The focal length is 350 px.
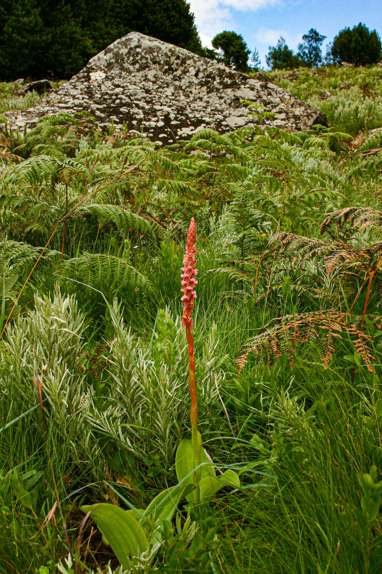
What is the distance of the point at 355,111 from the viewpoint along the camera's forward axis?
902 cm

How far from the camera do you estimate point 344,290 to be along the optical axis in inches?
80.9

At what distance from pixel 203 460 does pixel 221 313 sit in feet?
3.61

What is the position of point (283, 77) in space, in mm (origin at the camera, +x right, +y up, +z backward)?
(4487, 10104, -16953)

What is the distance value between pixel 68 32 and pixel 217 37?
573 inches

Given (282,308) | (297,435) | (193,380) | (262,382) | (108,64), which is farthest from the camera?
(108,64)

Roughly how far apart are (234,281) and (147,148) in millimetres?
1960

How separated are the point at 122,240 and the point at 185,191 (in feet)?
3.49

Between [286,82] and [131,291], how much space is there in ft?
51.6

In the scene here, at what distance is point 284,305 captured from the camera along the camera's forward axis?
2.11m

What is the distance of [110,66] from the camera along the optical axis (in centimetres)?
794

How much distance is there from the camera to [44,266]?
245 cm

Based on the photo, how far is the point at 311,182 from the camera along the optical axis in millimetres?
3969

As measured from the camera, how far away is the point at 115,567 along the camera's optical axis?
1.07 metres

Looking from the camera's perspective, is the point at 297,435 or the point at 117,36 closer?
the point at 297,435

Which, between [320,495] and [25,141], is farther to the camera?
[25,141]

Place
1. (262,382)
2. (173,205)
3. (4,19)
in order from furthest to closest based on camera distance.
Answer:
(4,19), (173,205), (262,382)

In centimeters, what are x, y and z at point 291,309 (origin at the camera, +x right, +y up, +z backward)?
(60, -14, -209)

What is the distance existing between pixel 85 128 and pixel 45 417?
18.5 feet

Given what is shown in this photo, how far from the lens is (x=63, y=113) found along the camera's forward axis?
545 cm

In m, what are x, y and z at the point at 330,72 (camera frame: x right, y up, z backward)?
(7.52, 11.57, -18.94)

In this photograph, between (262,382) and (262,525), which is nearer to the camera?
(262,525)

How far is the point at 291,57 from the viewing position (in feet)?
151
